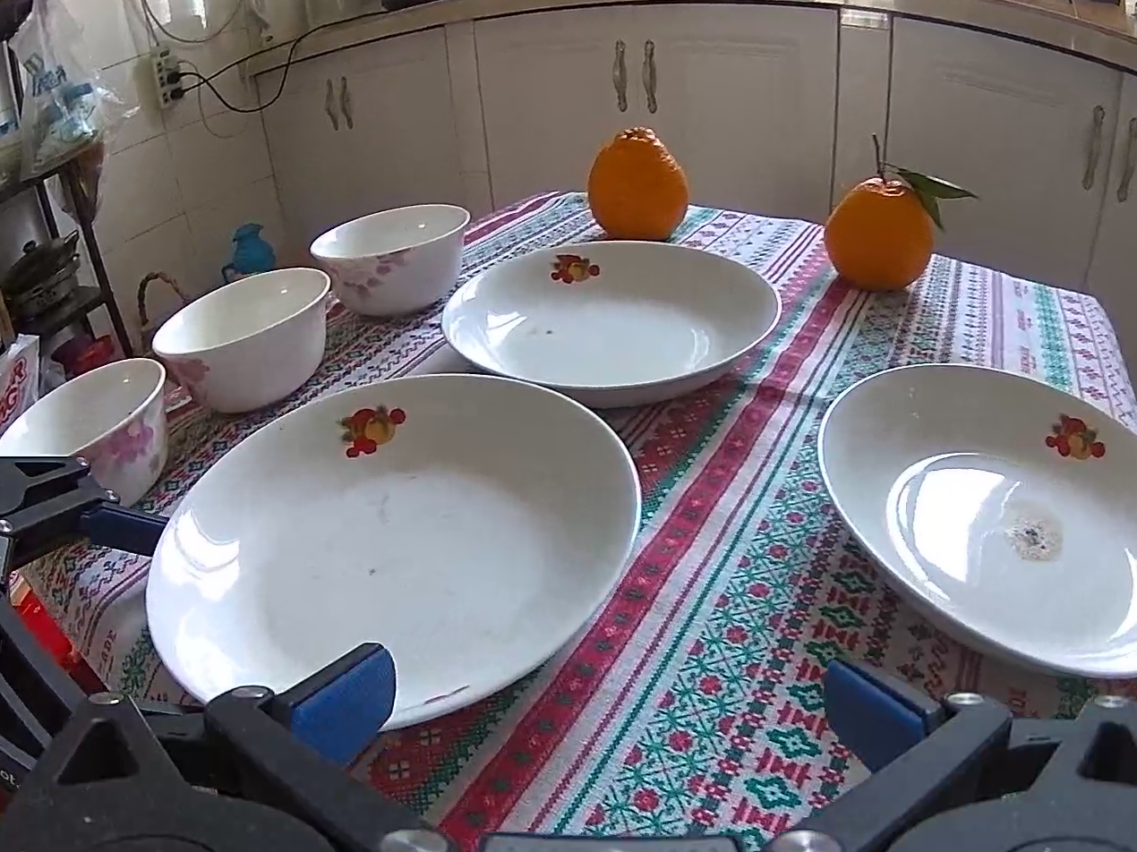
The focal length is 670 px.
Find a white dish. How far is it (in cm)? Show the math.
Location: (612, 324)
Edge pixels: (442, 324), (775, 324)
Size in pixels = 775 - 442 = 333 px
Physical size ≈ 17.4 cm
Depth = focal length · physical size / size in pixels = 670 · 17.4 / 333 = 35.0 cm
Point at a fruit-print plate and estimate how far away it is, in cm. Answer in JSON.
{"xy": [453, 522], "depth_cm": 25.4}
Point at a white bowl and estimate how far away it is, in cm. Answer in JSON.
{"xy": [249, 340], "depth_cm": 29.5}
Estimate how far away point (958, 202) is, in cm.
90.6
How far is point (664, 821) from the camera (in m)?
0.17
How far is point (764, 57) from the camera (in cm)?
91.4
